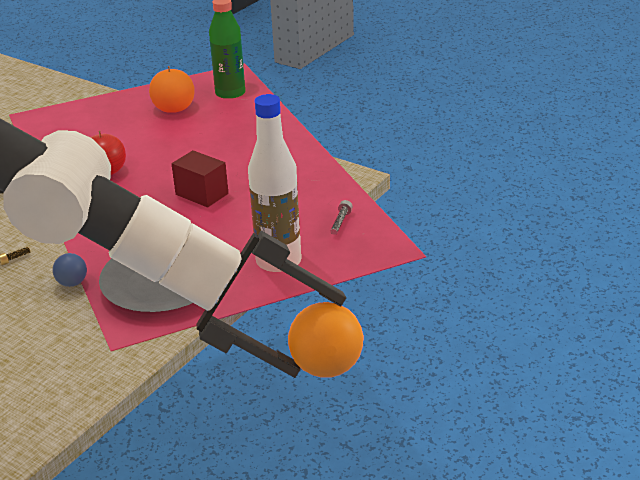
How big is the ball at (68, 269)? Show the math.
Physical span ≈ 4.1 cm
Endpoints: (57, 281), (81, 258)
Span in pixels = √((81 - 57)² + (281 - 258)²) = 33 px
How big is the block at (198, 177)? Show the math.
Physical span ≈ 8.2 cm
Endpoints: (172, 168), (227, 188)
Span in pixels = √((227 - 172)² + (188 - 168)²) = 59 px
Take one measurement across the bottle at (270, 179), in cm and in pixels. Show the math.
Physical span ≈ 5.8 cm
Endpoints: (249, 181), (296, 178)
Span in pixels = √((296 - 249)² + (181 - 178)²) = 47 px
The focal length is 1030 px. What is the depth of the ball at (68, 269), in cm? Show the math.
Distance = focal length · physical span / span in pixels = 1030 · 4.1 / 33 = 128.0 cm
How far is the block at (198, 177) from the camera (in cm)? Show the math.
Distance = focal length · physical span / span in pixels = 1030 · 8.2 / 59 = 143.2 cm
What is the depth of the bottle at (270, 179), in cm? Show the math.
Distance = focal length · physical span / span in pixels = 1030 · 5.8 / 47 = 127.1 cm
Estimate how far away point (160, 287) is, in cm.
130.5
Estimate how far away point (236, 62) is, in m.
1.715
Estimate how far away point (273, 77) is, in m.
3.398
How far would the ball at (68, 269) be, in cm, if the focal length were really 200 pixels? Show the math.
Distance = focal length · physical span / span in pixels = 200 · 4.1 / 33 = 24.8 cm
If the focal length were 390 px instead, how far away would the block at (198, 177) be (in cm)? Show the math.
Distance = focal length · physical span / span in pixels = 390 · 8.2 / 59 = 54.2 cm
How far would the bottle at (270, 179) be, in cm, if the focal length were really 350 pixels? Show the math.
Distance = focal length · physical span / span in pixels = 350 · 5.8 / 47 = 43.2 cm
